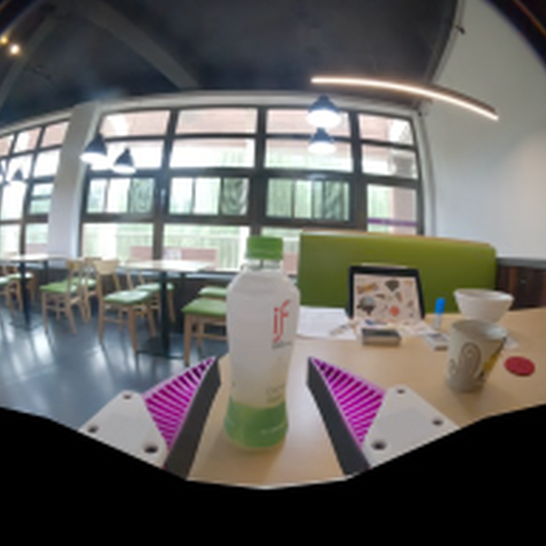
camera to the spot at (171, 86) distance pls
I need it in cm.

Depth: 251cm.

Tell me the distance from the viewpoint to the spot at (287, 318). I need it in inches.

About 7in.

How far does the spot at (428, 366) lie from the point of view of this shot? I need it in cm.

It's 33cm away.

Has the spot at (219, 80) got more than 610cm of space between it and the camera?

nope

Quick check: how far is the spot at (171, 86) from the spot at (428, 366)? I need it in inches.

Looks like 154in.

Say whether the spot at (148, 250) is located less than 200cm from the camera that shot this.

nope

